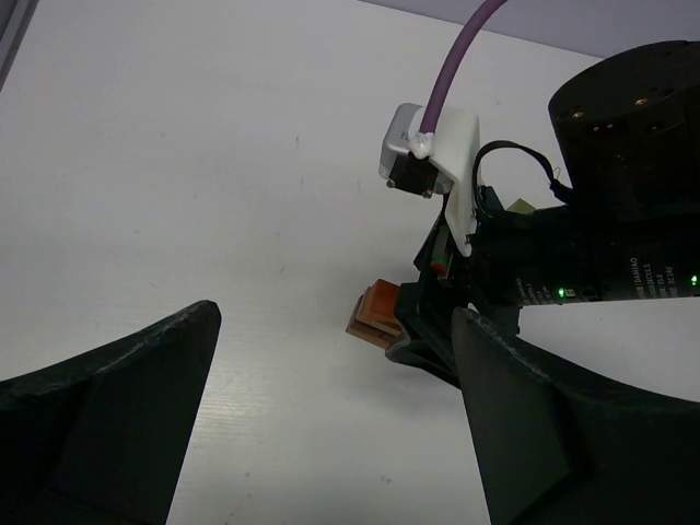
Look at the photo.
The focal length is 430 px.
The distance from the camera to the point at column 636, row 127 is 16.0 centimeters.
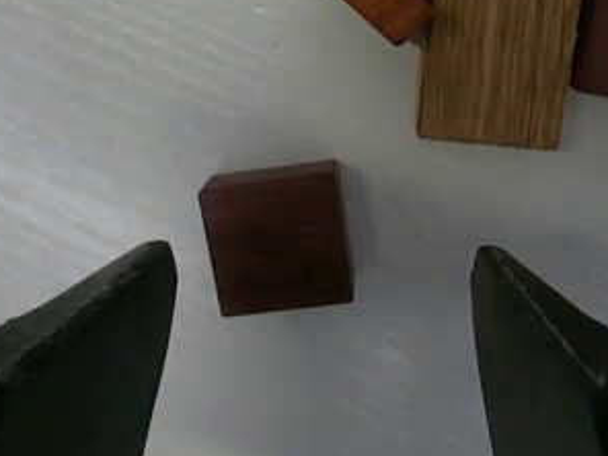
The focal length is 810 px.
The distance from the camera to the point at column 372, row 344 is 19.5 centimeters.
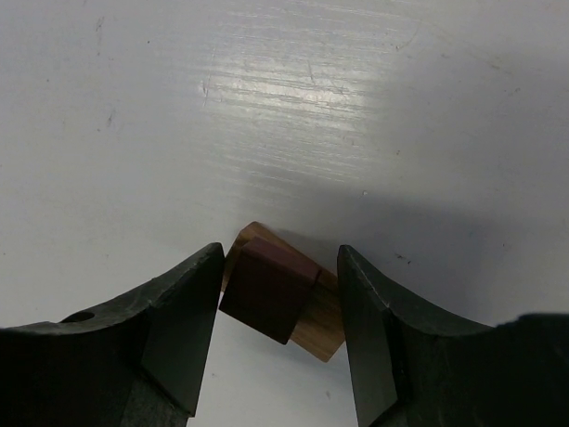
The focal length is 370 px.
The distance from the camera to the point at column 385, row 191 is 14.1 centimeters.
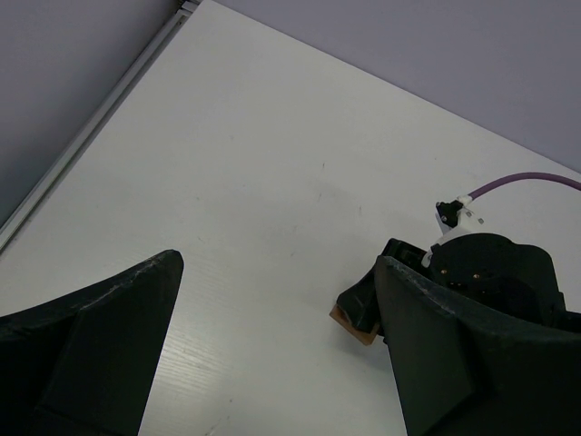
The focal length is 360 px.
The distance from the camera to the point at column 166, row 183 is 44.9 centimeters.
